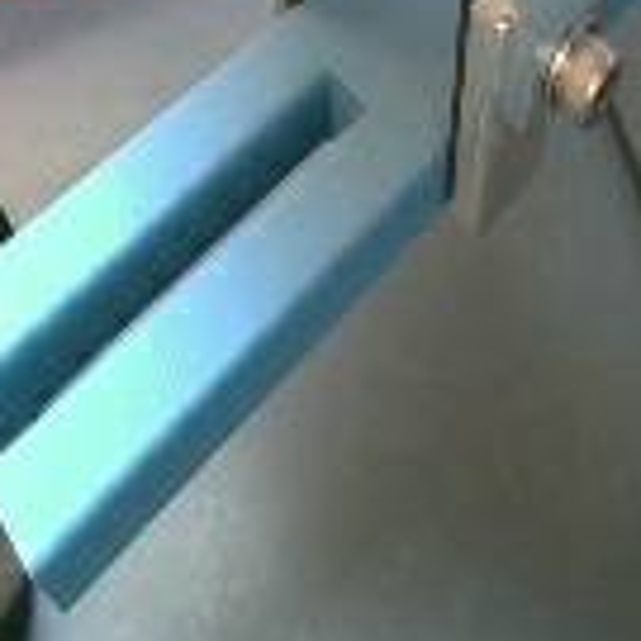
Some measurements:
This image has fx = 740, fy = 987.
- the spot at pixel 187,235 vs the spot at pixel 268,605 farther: the spot at pixel 268,605
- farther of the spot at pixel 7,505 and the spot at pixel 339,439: the spot at pixel 339,439
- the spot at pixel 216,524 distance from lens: 220 mm
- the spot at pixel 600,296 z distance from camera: 239 mm
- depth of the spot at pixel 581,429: 222 mm
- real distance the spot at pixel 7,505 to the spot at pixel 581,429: 165 mm
